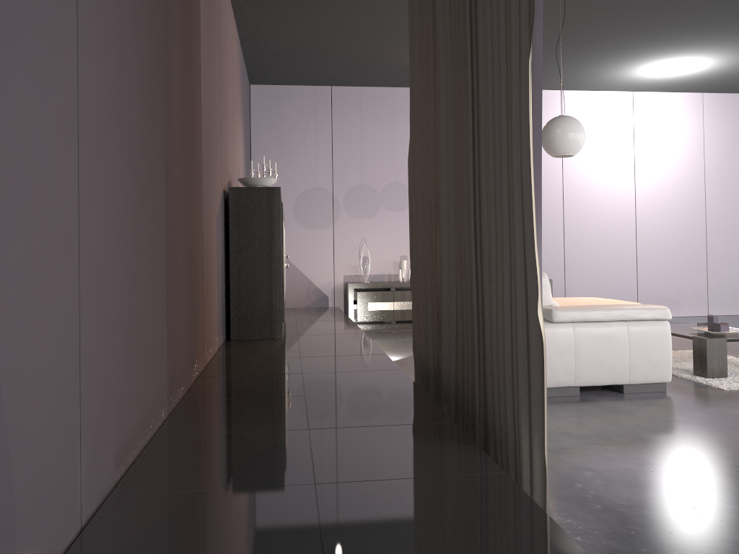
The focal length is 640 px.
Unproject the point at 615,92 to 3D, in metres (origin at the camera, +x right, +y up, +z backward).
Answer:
(3.25, 2.02, -8.44)

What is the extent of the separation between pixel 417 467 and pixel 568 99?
7506 millimetres

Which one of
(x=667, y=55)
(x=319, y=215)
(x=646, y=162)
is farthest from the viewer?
(x=646, y=162)

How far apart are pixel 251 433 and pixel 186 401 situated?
0.60 metres

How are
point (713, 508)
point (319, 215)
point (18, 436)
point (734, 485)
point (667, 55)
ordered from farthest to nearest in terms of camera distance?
1. point (319, 215)
2. point (667, 55)
3. point (734, 485)
4. point (713, 508)
5. point (18, 436)

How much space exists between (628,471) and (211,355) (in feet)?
7.38

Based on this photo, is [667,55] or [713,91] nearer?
[667,55]

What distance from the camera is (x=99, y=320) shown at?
152cm

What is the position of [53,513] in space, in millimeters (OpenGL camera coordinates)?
(-598, -507, -1210)

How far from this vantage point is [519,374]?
1.96m

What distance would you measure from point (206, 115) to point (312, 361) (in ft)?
4.88

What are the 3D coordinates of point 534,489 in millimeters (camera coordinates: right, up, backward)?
(476, -705, -1846)

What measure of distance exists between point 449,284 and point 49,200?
1978 mm

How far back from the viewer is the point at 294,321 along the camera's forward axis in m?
5.72

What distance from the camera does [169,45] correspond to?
8.12 feet

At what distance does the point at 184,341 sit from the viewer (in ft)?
8.98

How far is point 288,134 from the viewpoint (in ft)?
25.9

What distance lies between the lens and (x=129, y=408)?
1.79m

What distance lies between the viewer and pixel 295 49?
6.54m

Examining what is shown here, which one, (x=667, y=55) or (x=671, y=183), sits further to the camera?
(x=671, y=183)

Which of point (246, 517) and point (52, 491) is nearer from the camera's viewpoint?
point (52, 491)

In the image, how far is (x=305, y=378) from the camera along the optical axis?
302 cm

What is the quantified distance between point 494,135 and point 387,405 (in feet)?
3.55
